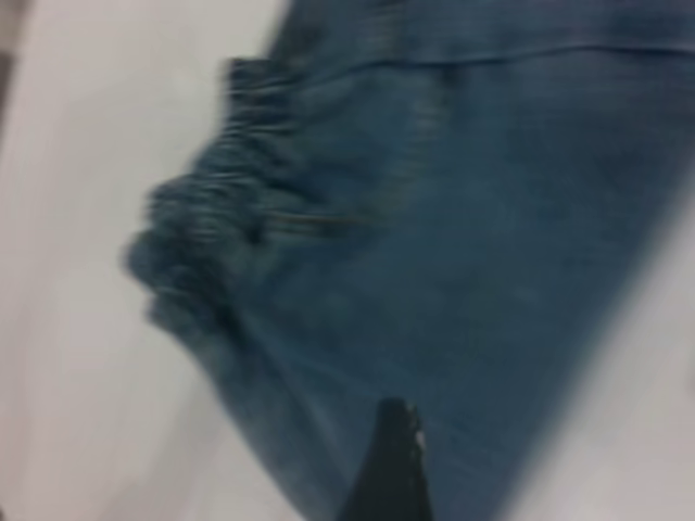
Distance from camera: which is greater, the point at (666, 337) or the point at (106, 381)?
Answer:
The point at (106, 381).
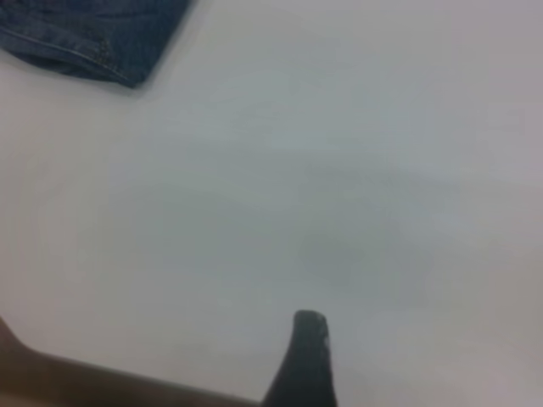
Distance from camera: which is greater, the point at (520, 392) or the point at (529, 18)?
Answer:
The point at (529, 18).
